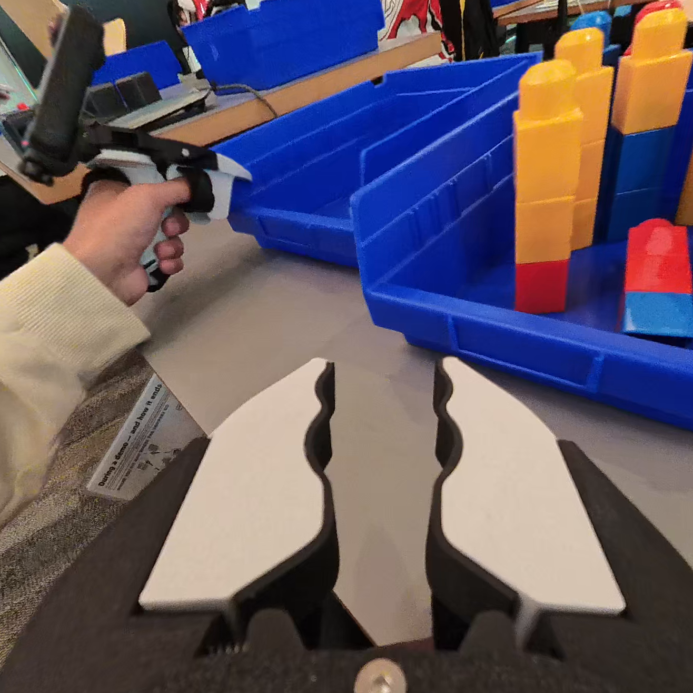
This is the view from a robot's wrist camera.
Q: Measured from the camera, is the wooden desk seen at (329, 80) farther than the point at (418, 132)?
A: yes
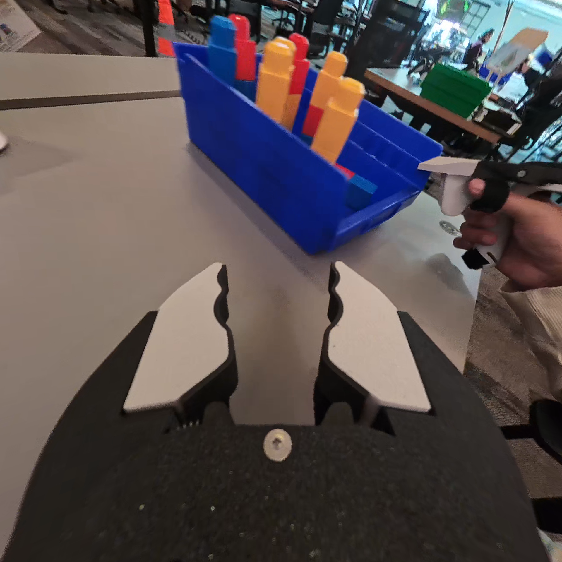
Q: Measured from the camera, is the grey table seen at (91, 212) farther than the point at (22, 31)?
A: no
